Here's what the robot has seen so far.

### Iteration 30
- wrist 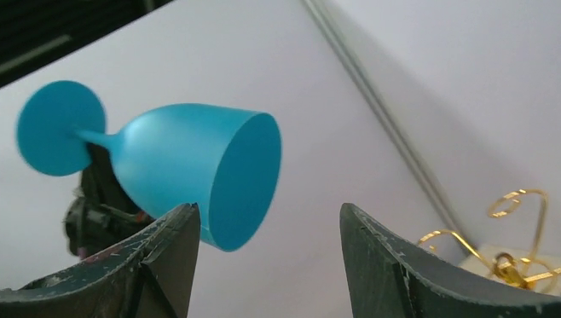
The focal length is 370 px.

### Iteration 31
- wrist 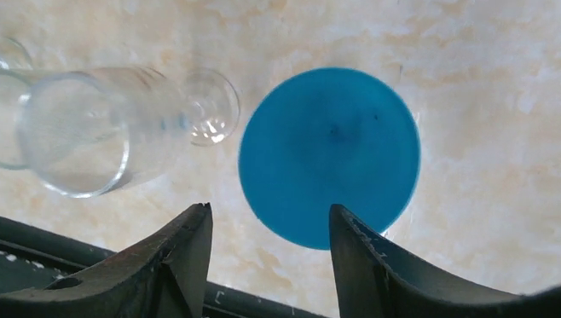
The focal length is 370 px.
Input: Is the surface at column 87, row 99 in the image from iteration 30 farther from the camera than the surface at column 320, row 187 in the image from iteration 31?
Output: Yes.
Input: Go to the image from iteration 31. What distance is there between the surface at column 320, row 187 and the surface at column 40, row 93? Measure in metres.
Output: Approx. 0.134 m.
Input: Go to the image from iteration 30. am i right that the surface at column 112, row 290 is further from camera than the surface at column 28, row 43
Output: No.
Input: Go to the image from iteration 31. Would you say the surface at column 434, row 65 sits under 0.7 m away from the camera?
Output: Yes.
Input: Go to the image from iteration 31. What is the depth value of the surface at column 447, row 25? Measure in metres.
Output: Approx. 0.298 m.
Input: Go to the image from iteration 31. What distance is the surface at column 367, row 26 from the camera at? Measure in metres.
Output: Approx. 0.306 m.
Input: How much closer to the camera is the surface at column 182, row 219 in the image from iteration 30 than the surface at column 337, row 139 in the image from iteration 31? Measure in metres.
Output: 0.049 m.
